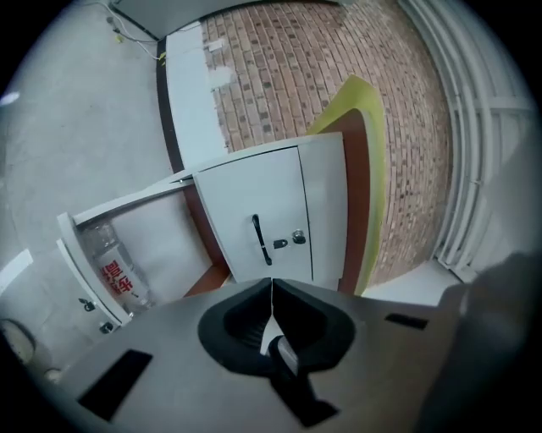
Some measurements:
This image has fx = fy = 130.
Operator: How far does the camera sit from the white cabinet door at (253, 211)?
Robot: 22.2 cm
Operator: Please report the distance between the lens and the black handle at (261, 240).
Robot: 22.5 cm
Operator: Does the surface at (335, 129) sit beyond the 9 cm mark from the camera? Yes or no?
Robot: Yes
